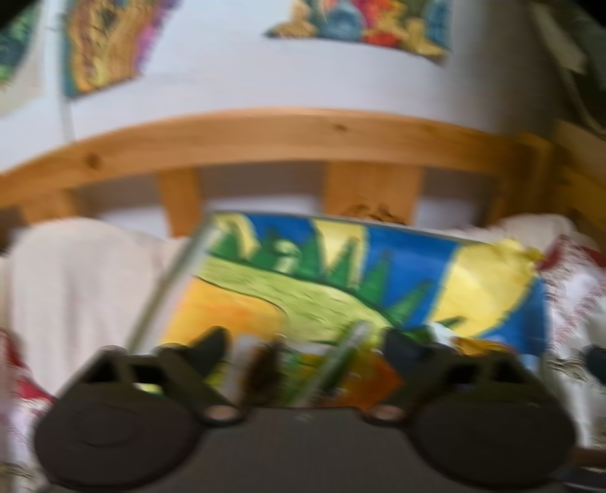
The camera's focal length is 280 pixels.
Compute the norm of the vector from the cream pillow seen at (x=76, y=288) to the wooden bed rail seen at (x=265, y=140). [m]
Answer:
0.275 metres.
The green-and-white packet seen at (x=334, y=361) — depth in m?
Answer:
0.193 metres.
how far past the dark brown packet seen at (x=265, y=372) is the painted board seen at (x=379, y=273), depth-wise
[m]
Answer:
0.075 metres.
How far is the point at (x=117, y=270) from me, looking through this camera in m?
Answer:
0.279 metres.
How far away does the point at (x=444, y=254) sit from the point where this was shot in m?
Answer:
0.255 metres.
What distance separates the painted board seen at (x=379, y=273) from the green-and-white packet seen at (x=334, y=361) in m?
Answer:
0.106 metres.
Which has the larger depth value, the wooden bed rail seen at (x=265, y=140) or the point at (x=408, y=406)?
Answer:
The wooden bed rail seen at (x=265, y=140).
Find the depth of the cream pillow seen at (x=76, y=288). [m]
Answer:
0.246 metres.
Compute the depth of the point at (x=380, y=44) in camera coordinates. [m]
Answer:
0.262 metres.
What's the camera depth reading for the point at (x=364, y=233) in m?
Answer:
0.275 metres.
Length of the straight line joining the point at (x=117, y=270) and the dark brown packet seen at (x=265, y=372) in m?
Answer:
0.225 metres.
